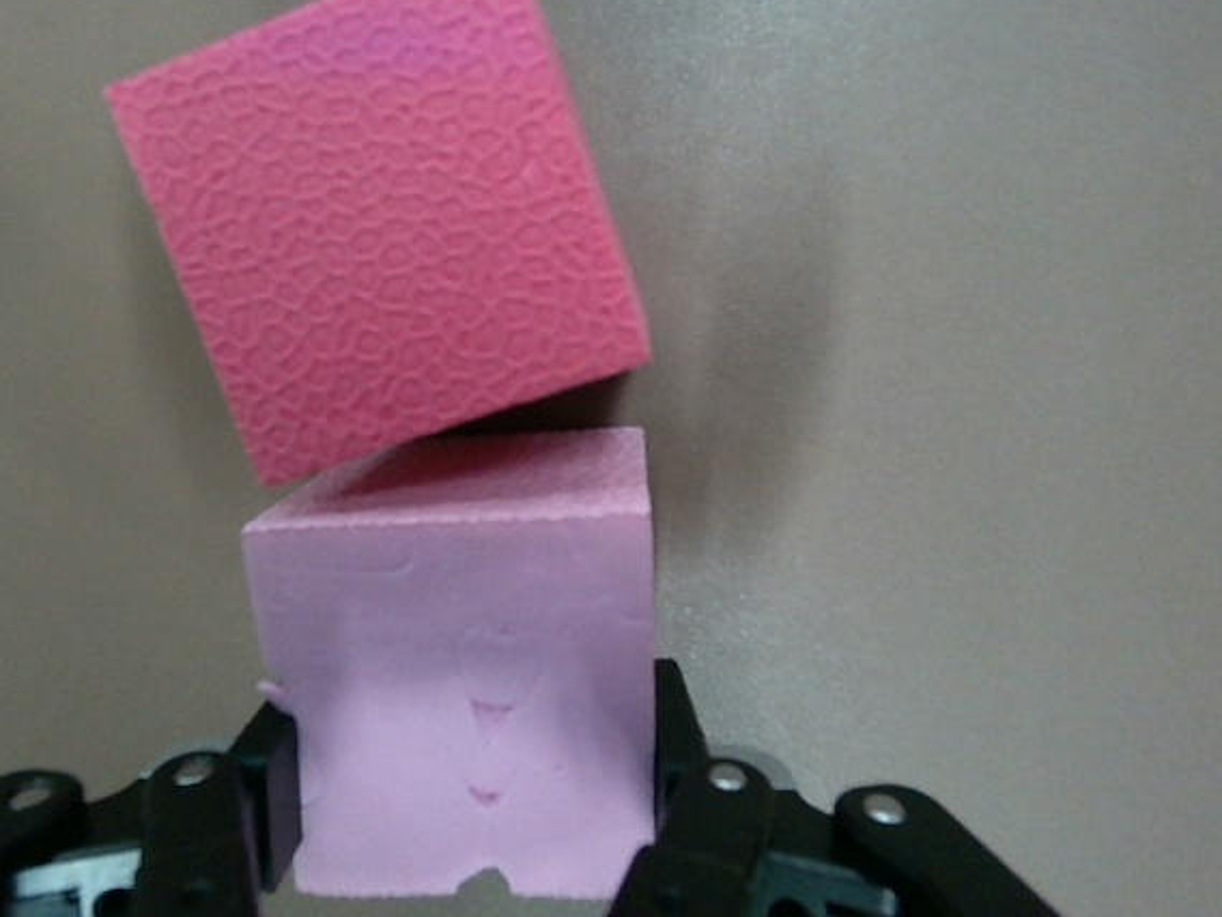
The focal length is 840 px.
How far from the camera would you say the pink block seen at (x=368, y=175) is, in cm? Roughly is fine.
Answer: I'd estimate 11 centimeters.
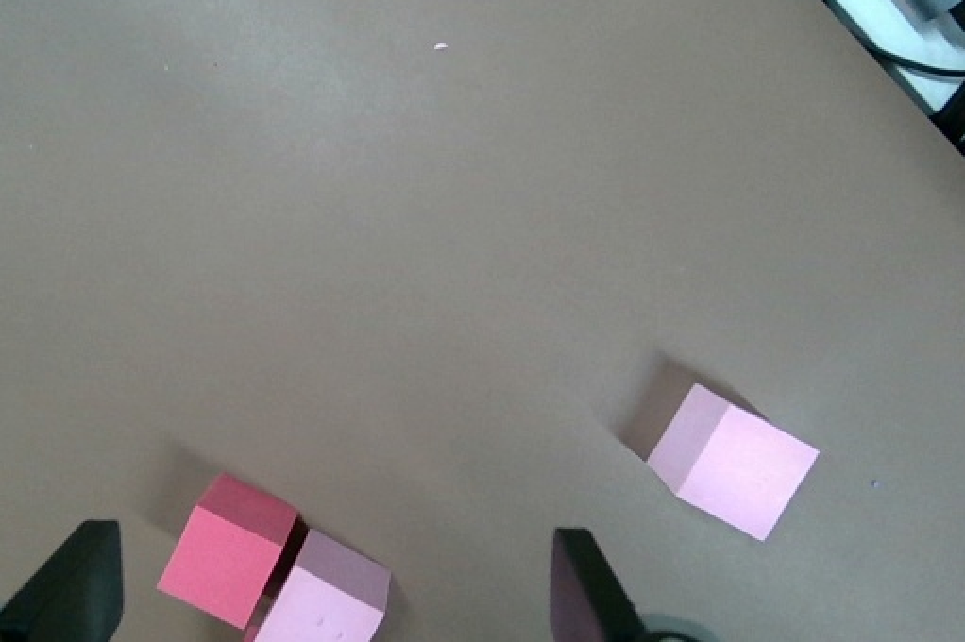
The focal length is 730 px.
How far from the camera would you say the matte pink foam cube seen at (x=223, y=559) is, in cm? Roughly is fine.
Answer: I'd estimate 44 centimeters.
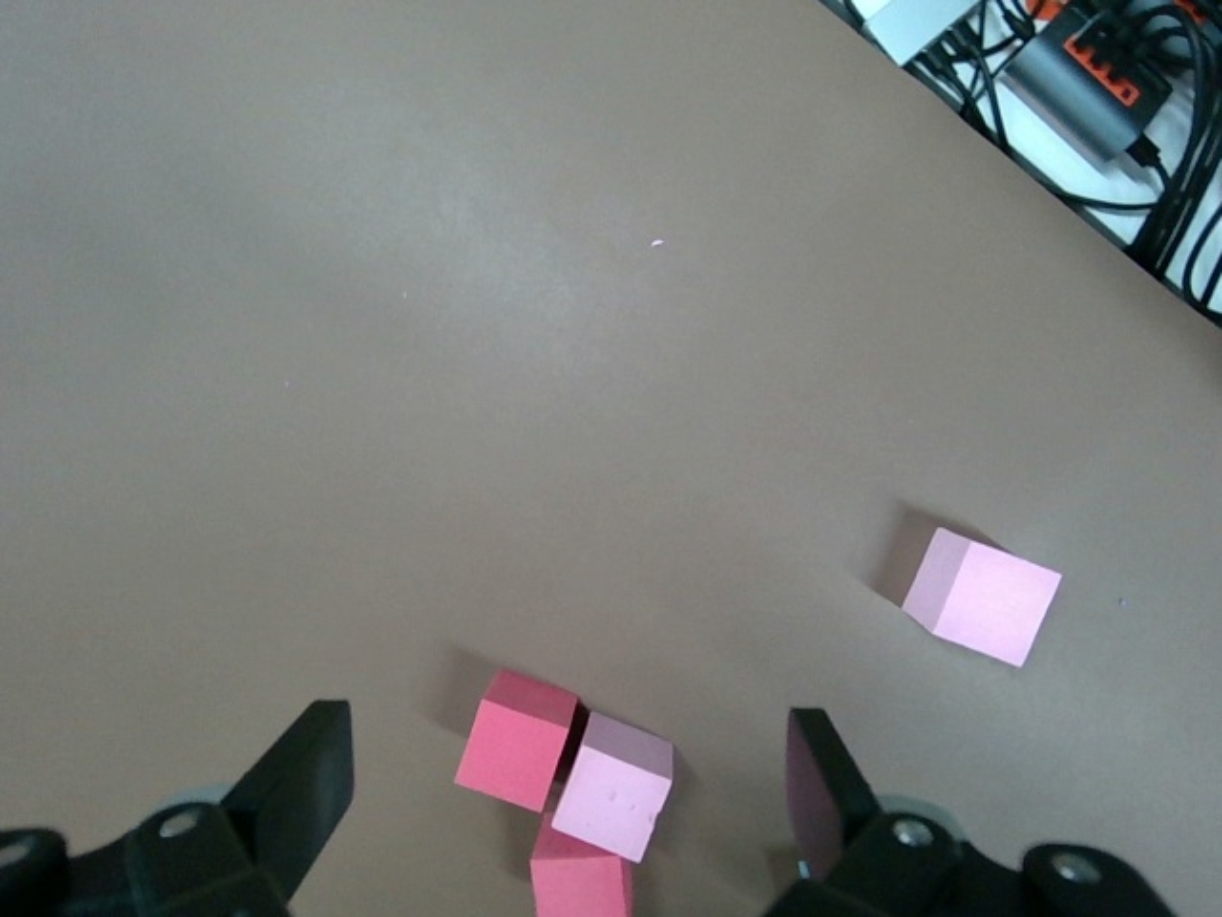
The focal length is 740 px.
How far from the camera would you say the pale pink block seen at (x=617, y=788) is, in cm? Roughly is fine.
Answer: I'd estimate 47 centimeters.
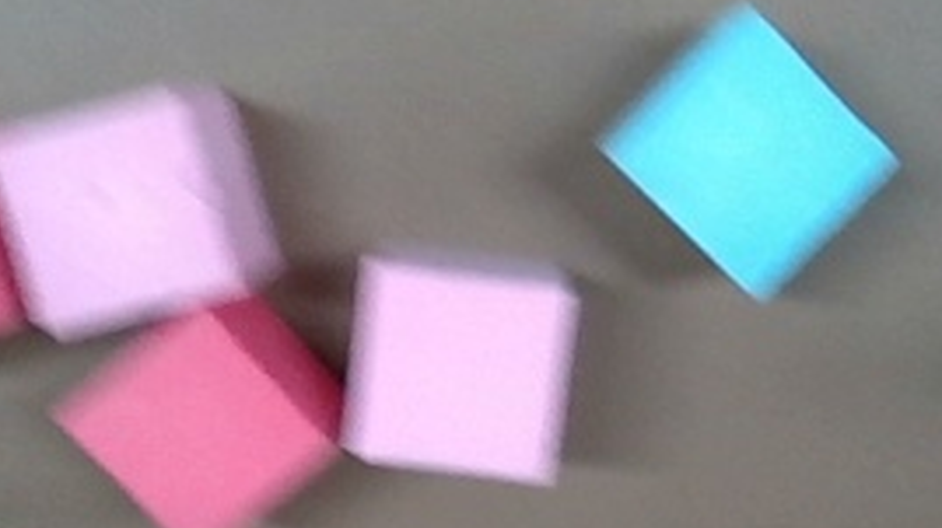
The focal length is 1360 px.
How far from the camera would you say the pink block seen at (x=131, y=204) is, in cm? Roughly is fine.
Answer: I'd estimate 40 centimeters.
